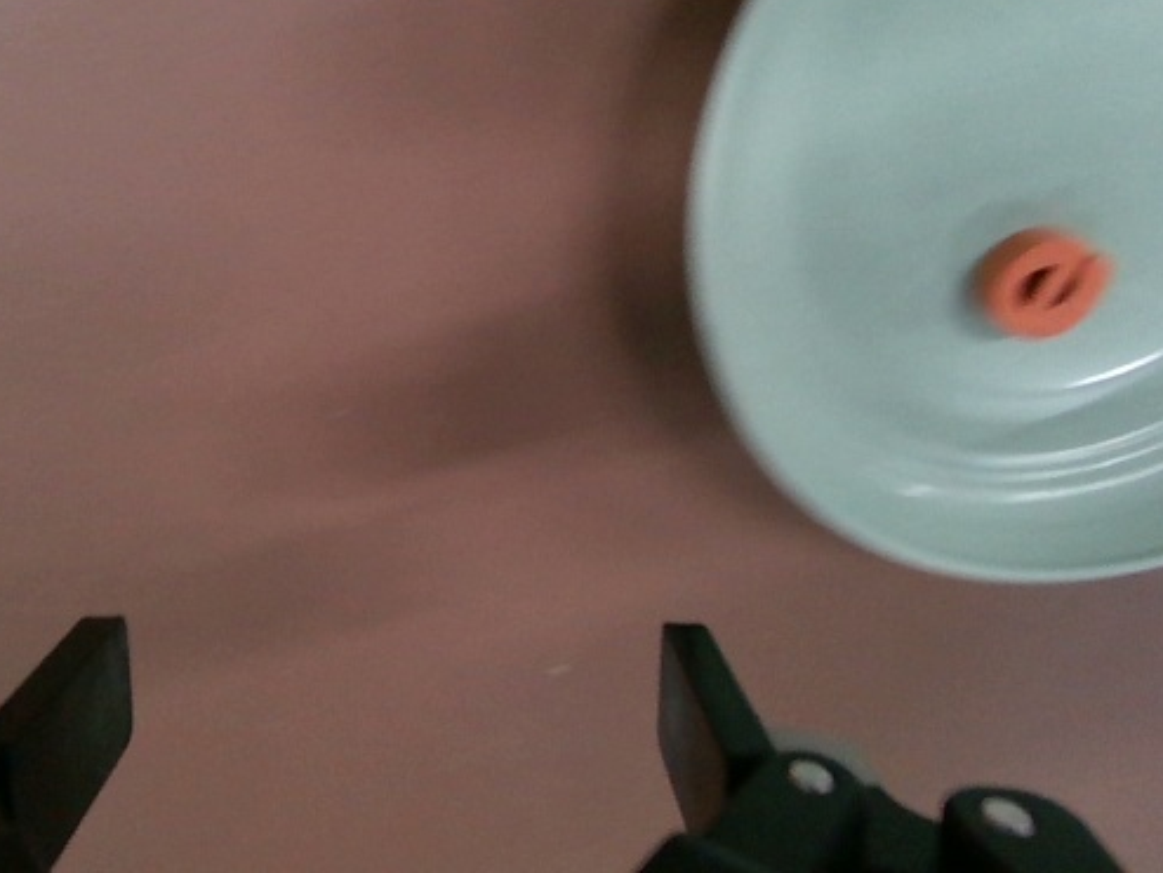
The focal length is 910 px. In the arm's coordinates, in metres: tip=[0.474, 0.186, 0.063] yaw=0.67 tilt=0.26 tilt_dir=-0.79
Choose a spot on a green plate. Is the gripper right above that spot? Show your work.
Green plate: at (834, 52)
Where the gripper would land: (408, 447)
Error right in the image ≈ 0.092 m
Error up in the image ≈ 0.097 m
Image right, in the arm's axes = (cos(yaw), sin(yaw)) = (cos(0.67), sin(0.67)) = (0.784, 0.621)
Image up, in the arm's axes = (-sin(yaw), cos(yaw)) = (-0.621, 0.784)
Move = error right * image right + error up * image up = 0.092 * (0.784, 0.621) + 0.097 * (-0.621, 0.784) = (0.012, 0.133) m
Goal = tip + move = (0.474, 0.186) + (0.012, 0.133) = (0.486, 0.319) m
Distance to move = sqrt(0.012^2 + 0.133^2) = 0.134 m
Lined up (within 0.02 m)? 0.134 >= 0.02, so no
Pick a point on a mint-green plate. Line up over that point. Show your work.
Mint-green plate: at (834, 168)
Where the gripper would land: (408, 447)
Error right in the image ≈ 0.096 m
Error up in the image ≈ 0.072 m
Image right, in the arm's axes = (cos(yaw), sin(yaw)) = (cos(0.67), sin(0.67)) = (0.784, 0.621)
Image up, in the arm's axes = (-sin(yaw), cos(yaw)) = (-0.621, 0.784)
Move = error right * image right + error up * image up = 0.096 * (0.784, 0.621) + 0.072 * (-0.621, 0.784) = (0.031, 0.116) m
Goal = tip + move = (0.474, 0.186) + (0.031, 0.116) = (0.505, 0.302) m
Distance to move = sqrt(0.031^2 + 0.116^2) = 0.120 m
Already lined up (within 0.02 m)? 0.120 >= 0.02, so no
